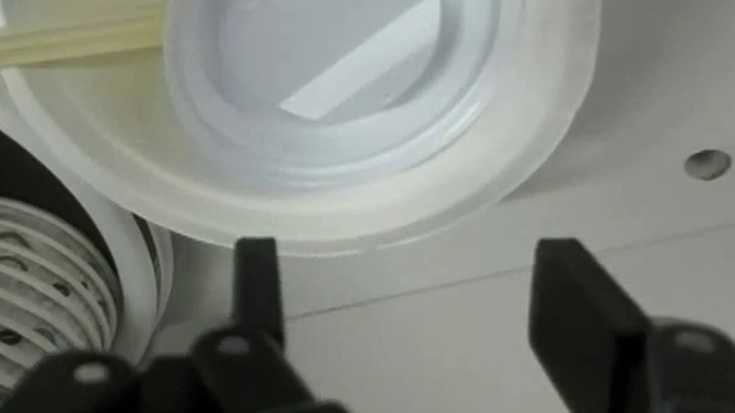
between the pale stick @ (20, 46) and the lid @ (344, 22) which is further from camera The lid
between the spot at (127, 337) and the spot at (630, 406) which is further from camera The spot at (127, 337)
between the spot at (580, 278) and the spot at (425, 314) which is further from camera The spot at (425, 314)
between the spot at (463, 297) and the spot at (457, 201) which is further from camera The spot at (463, 297)
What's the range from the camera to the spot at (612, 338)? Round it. Around 14 cm
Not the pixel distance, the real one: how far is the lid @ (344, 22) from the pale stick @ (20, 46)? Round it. Around 9 cm
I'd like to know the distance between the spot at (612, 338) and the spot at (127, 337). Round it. Around 26 cm
